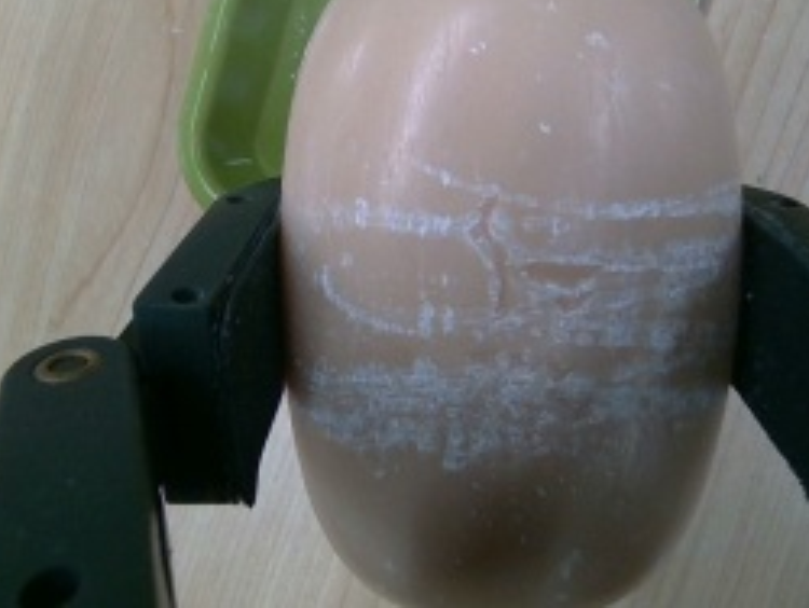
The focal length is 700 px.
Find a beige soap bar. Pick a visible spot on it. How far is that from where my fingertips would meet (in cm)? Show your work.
Where the fingertips would meet: pixel (494, 260), depth ≈ 11.2 cm
Beige soap bar: pixel (512, 179), depth ≈ 6.4 cm
Ahead = object depth − fingertip depth = 6.4 − 11.2 = -4.8 cm
Right of the fingertips ≈ -0.3 cm
Down from the fingertips ≈ -1.0 cm
Straight-line distance = √(ahead² + right² + down²) = √((-4.8)² + (-0.3)² + (-1.0)²) = 4.9 cm
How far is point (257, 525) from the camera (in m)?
0.184
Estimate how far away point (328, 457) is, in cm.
7.4
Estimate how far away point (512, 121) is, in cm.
6.5
